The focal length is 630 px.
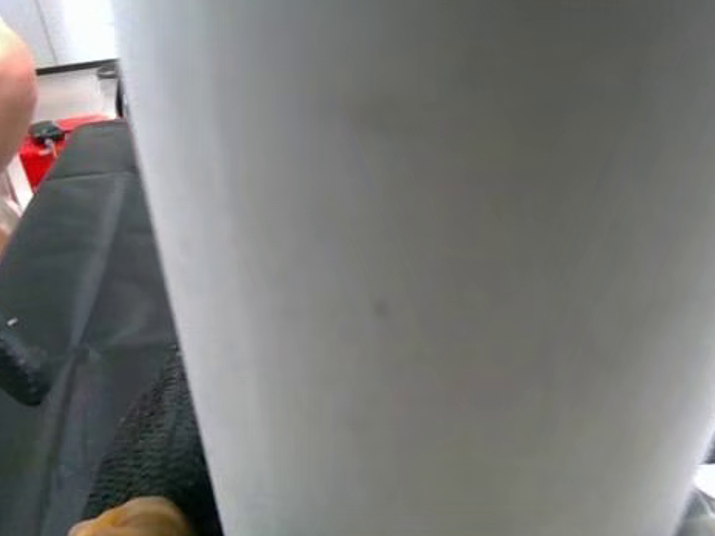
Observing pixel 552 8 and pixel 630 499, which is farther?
pixel 630 499

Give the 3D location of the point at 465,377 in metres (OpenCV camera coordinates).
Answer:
(0.008, 0.008, 0.047)

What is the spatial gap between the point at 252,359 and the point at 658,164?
0.03 metres

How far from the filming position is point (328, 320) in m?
0.05

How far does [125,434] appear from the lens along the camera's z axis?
0.216 feet

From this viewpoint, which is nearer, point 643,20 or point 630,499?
point 643,20

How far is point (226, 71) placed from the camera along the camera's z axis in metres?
0.04

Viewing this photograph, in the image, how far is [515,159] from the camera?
0.04m

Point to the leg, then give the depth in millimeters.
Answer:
[460, 254], 43 millimeters

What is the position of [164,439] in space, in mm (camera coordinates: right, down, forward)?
(-20, 18, 64)

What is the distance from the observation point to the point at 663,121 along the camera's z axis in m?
0.04

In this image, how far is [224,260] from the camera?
4.9cm

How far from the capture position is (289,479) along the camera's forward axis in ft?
0.19

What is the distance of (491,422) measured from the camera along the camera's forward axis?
49mm

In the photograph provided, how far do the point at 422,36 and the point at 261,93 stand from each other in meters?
0.01
